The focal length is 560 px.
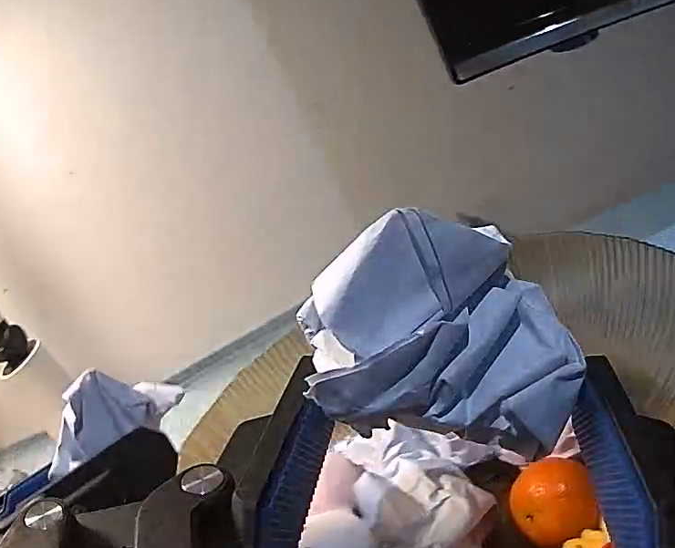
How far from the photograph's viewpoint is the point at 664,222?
1.121 ft

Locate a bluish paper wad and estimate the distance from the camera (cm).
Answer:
[442, 337], 10.3 cm

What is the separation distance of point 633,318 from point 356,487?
0.14 m

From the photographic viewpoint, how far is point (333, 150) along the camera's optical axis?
0.37 meters

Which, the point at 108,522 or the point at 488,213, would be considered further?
the point at 488,213

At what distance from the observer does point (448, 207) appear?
0.39 m

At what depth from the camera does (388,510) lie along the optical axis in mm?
210

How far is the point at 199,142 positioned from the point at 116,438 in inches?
10.00

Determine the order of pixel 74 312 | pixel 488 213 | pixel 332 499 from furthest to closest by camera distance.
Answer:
1. pixel 74 312
2. pixel 488 213
3. pixel 332 499

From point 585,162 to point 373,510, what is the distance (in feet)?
0.93

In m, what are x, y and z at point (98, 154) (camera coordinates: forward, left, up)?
(0.374, 0.175, 0.081)

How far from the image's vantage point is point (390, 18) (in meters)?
0.33

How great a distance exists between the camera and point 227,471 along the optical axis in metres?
0.09

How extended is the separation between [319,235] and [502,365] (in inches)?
11.87

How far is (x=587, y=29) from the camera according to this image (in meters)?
0.22

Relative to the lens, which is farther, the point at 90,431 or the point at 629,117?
the point at 629,117

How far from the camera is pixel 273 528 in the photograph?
0.263ft

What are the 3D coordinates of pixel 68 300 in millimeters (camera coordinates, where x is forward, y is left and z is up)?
(435, 227, -25)
